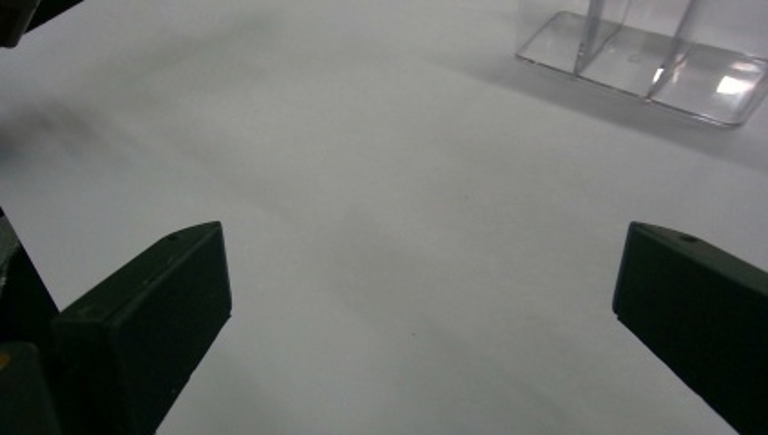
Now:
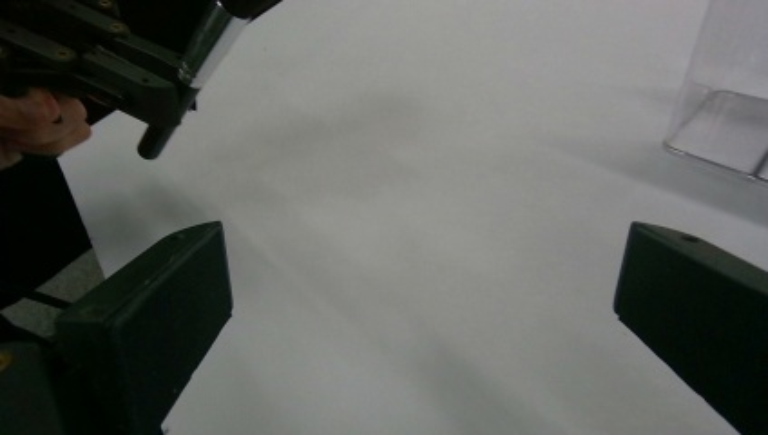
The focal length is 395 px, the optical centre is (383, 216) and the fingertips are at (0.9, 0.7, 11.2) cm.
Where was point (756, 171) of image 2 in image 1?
[576, 71]
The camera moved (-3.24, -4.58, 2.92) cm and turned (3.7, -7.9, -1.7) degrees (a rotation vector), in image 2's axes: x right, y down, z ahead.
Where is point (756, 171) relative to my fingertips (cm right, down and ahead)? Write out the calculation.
In image 1: (576, 71)
Lens distortion: small
Without the rotation = (576, 71) rotated by (-3.7, 7.9, 1.7) degrees = (648, 96)
Parallax in x = 648 - 756 = -108 px
Pixels from centre = 648 - 383 = 265 px
Depth = (focal length * move right - pixels from centre * move ahead) / parallax = (395 * (-3.24) - 265 * 2.92) / (-108) = (-1279.8 - 773.8) / (-108) = -2053.6 / (-108) = 19.0 cm
Right of the camera ~ 18.1 cm
Down from the camera ~ -2.2 cm
From the fingertips = (right, down, depth) - fingertips = (18.1, -2.2, 19.0) - (0.9, 0.7, 11.2) = (17.2, -2.9, 7.8) cm
Would closing now pinch that exact spot? no
